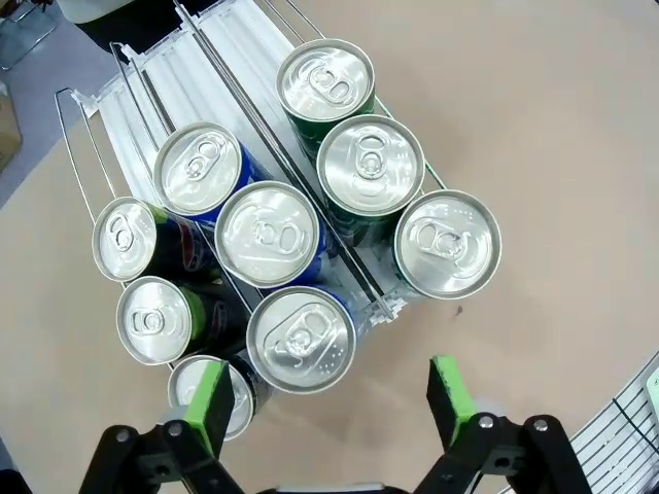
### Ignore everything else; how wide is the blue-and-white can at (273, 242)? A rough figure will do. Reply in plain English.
I'd say 2 inches.

